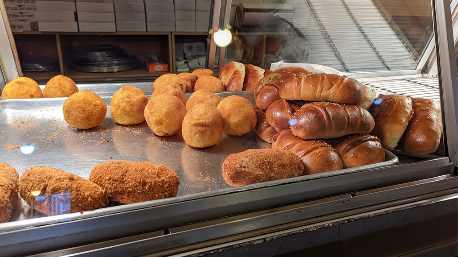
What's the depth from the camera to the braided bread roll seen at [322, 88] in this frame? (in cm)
69.2 cm
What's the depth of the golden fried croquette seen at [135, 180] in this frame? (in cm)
57.3 cm
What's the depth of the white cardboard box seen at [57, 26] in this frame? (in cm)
152.9 cm
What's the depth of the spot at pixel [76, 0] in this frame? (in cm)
149.8 cm
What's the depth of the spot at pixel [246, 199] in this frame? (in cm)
56.8 cm
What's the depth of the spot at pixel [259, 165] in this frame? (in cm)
60.3 cm
